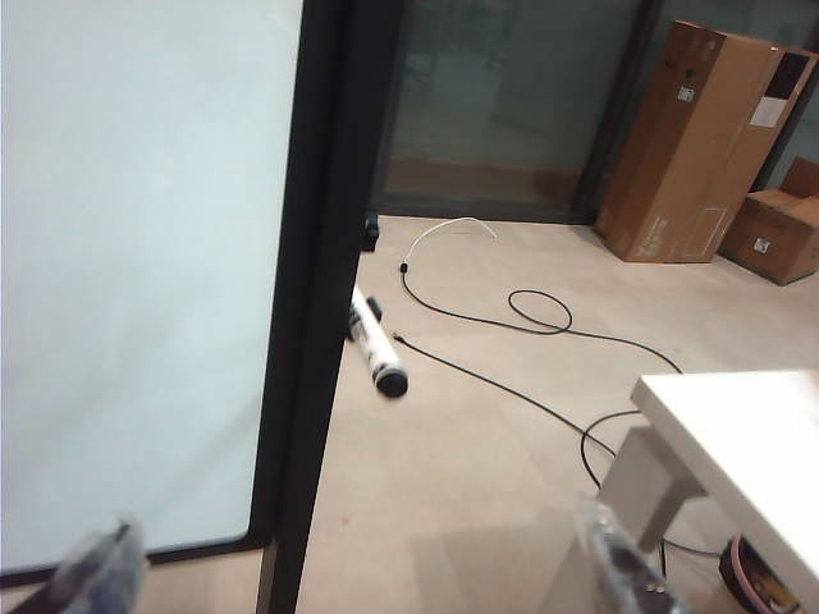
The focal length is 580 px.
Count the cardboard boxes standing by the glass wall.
Two.
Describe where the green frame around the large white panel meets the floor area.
The panel's frame is black, not green.
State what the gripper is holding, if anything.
Nothing; it's empty.
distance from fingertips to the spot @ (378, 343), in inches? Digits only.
7.3
